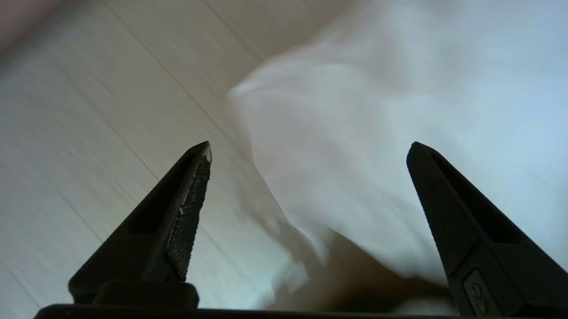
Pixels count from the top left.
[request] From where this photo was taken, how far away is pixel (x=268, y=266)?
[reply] 53.8 centimetres
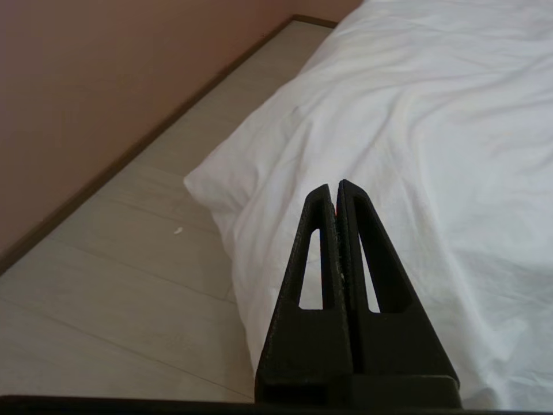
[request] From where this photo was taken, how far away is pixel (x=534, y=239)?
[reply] 38.8 centimetres
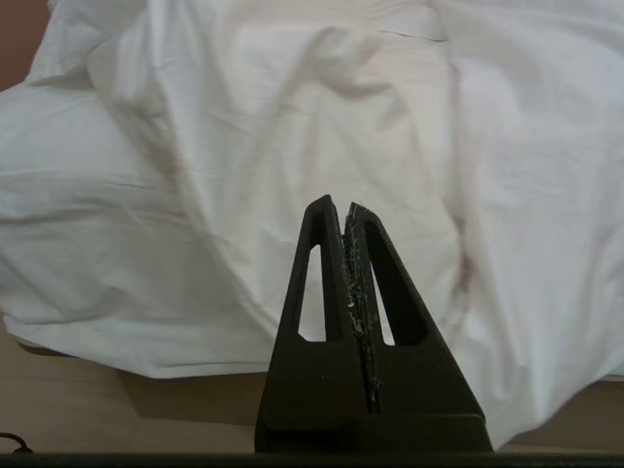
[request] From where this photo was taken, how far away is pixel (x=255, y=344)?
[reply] 51.5 centimetres
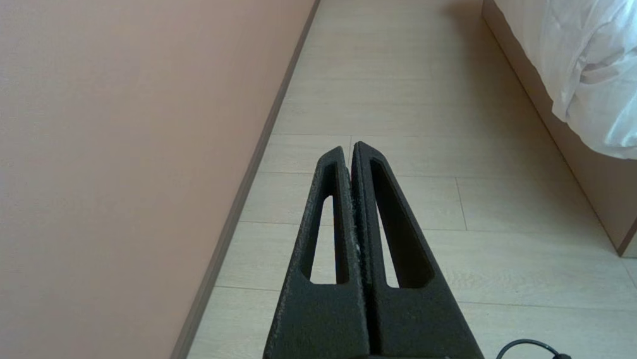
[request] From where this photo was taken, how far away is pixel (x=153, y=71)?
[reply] 64.1 centimetres
